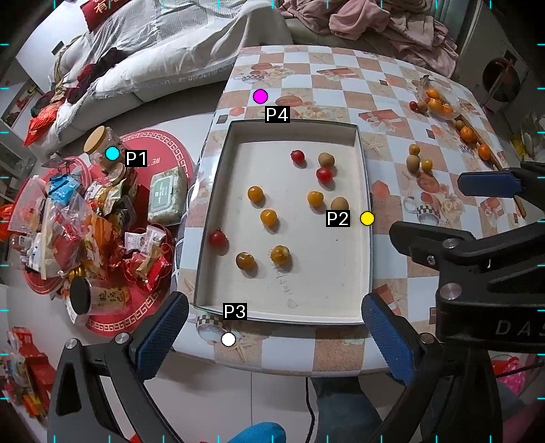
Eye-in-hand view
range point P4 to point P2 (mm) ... 323
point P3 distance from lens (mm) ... 246
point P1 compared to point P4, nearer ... point P4
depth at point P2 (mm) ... 250
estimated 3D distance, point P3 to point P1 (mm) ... 673
